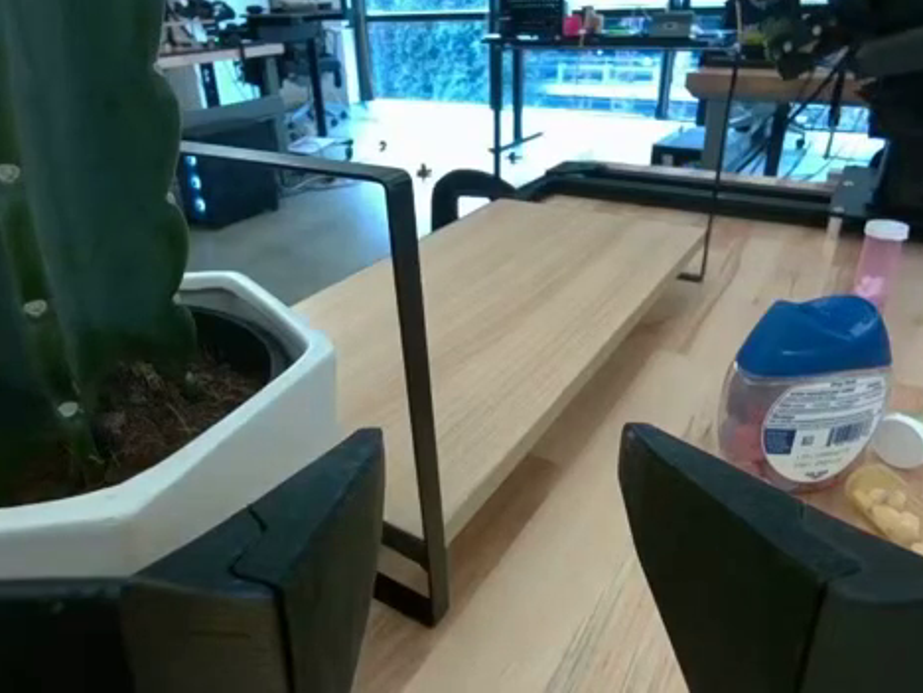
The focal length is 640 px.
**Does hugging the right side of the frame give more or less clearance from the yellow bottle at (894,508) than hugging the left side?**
less

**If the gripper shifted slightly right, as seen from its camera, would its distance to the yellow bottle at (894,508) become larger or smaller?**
smaller

